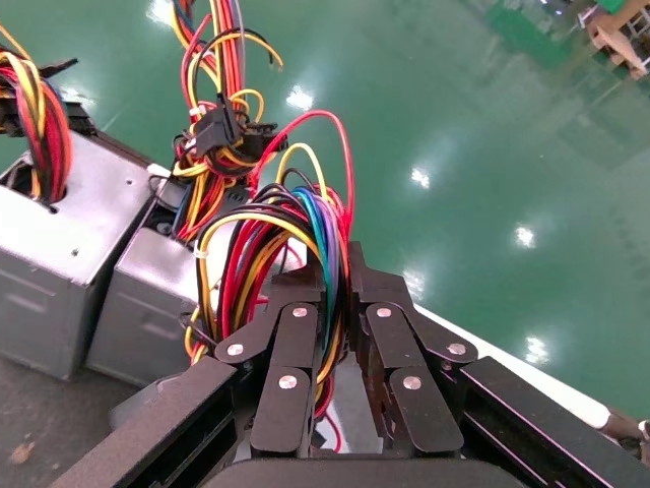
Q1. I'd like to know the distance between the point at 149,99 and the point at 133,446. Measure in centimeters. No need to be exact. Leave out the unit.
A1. 146

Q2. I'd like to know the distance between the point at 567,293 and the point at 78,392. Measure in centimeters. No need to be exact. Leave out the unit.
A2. 202

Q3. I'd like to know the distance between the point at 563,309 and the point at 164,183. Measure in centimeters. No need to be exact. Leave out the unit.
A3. 194

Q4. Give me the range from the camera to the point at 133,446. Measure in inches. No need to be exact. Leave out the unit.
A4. 3

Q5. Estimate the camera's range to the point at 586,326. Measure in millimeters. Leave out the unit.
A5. 1871

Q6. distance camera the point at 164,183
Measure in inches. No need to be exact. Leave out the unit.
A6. 11

